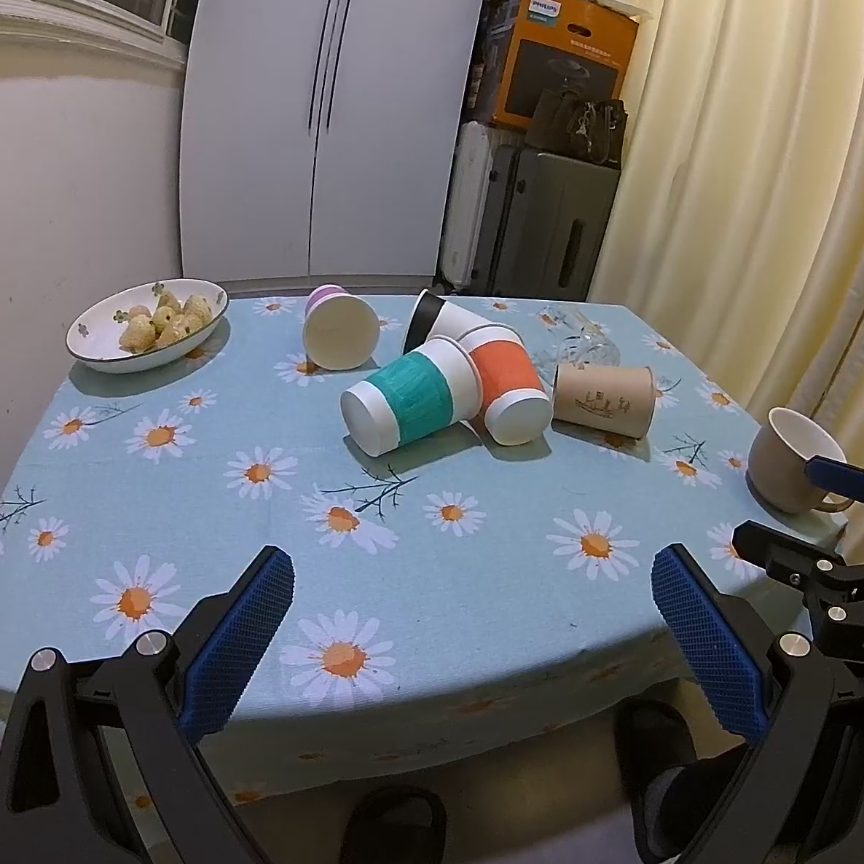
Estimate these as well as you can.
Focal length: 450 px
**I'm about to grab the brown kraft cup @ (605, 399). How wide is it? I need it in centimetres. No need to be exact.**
Around 6cm.

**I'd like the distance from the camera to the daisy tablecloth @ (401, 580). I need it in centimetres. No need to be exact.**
Around 26cm.

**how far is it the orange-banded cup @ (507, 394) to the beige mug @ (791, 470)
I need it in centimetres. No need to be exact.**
Around 27cm.

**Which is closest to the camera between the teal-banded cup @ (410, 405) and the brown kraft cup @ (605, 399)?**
The teal-banded cup.

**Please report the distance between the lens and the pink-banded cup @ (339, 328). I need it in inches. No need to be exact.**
Around 16in.

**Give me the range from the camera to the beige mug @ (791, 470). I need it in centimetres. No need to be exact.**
Around 33cm.

